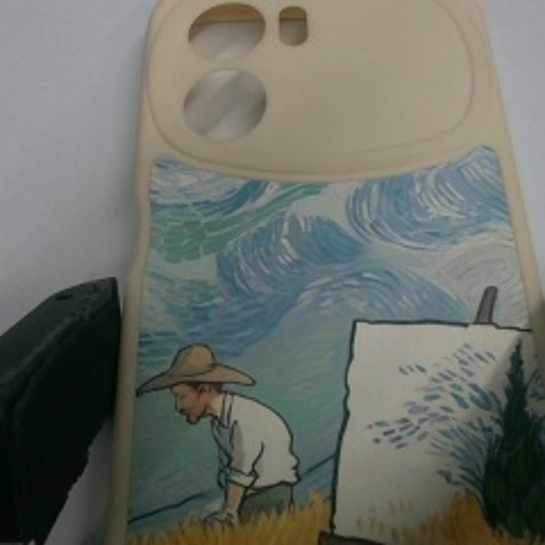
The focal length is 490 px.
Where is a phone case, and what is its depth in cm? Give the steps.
Pixel: (341, 414)
Edge pixels: (132, 271), (534, 271)
Span in pixels = 534 - 132 = 402 px
Physical span ≈ 7.3 cm
Distance = focal length * physical span / span in pixels = 490 * 7.3 / 402 = 8.9 cm
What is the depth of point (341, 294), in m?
0.09
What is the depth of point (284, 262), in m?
0.09
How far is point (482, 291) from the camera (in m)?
0.10
